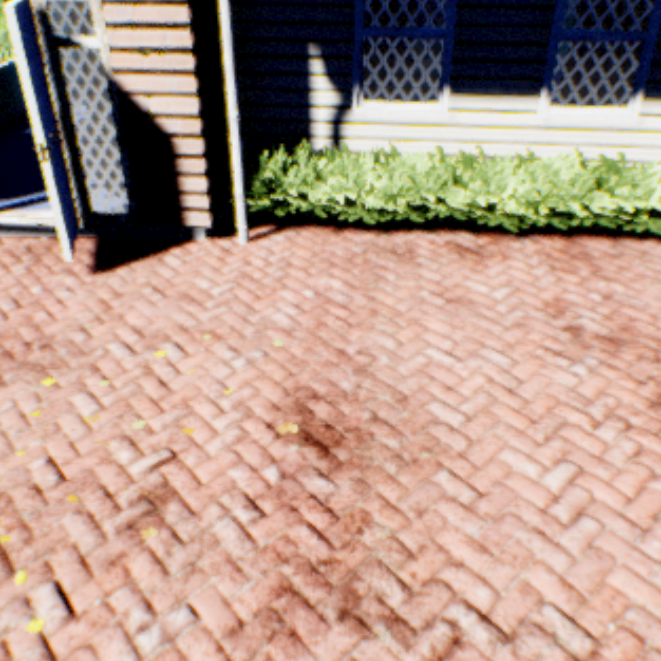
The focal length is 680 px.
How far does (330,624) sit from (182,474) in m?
1.48

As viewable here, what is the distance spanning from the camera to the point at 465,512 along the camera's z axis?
13.1 ft

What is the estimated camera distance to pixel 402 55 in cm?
781

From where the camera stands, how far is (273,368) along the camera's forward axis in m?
5.36

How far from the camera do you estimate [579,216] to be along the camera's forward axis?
730 centimetres

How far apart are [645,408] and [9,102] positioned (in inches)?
425

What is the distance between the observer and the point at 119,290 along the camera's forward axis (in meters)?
6.59

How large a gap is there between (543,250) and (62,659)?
588 centimetres

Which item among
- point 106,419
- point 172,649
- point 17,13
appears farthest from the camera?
point 17,13

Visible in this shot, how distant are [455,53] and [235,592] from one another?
6.02m

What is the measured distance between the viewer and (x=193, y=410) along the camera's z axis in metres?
4.91

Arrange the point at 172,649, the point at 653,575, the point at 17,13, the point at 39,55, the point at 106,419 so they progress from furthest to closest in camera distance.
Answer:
the point at 39,55
the point at 17,13
the point at 106,419
the point at 653,575
the point at 172,649

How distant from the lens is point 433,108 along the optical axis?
7642 millimetres

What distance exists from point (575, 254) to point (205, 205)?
3.90m

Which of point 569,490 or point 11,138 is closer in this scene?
point 569,490

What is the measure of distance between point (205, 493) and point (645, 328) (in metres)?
3.96

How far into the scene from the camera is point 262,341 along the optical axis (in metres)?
5.73

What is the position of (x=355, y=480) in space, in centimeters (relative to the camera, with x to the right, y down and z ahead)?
(16, 97, 424)

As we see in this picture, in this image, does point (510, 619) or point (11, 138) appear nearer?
point (510, 619)

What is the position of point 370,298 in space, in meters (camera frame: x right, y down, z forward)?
(0.38, -0.27, 6.34)

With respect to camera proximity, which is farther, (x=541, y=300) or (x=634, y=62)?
(x=634, y=62)

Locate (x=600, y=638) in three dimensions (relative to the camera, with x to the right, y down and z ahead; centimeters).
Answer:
(134, 153, 324)

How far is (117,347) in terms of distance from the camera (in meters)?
5.69
